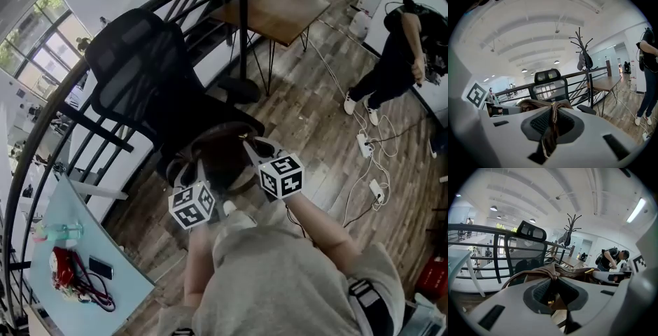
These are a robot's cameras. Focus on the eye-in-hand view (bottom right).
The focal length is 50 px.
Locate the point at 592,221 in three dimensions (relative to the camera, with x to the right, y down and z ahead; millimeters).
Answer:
(2194, -1757, 2100)

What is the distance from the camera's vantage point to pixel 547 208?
3.079 m

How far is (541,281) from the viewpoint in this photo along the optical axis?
3.08 inches

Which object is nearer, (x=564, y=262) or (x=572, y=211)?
(x=564, y=262)

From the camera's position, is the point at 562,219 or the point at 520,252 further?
the point at 562,219

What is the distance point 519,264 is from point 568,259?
1.061m

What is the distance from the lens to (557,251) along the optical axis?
1617 mm

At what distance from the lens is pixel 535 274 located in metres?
0.105

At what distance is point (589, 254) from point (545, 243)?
3.644 metres

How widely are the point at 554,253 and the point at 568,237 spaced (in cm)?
71.7

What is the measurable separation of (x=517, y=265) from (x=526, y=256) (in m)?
0.131

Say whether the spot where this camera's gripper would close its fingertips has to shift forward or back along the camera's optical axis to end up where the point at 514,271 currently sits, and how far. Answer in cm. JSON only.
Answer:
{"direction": "forward", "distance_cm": 26.5}

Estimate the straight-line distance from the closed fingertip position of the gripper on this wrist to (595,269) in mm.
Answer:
156

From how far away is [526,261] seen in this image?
479 millimetres

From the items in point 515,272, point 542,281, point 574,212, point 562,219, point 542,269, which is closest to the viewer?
point 542,281

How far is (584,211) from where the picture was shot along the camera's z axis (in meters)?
2.169

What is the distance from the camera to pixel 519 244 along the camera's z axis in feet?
1.362

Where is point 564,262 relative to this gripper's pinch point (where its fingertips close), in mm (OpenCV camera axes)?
(211, 161, 856)

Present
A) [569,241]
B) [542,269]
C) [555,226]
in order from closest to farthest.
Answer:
1. [542,269]
2. [569,241]
3. [555,226]

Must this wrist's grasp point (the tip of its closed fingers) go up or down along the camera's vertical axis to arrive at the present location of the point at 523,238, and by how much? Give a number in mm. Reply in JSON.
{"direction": "up", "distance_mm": 192}

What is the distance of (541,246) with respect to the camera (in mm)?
632

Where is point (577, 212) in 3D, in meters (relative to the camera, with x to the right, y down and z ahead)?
(1.534, -2.472, 2.448)

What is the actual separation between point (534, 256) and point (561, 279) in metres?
0.525

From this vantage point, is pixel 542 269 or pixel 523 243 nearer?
pixel 542 269

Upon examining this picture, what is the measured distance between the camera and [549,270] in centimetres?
10.8

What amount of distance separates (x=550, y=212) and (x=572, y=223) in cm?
385.0

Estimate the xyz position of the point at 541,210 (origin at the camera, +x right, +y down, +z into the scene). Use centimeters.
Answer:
(-96.2, -333.0, 322.5)
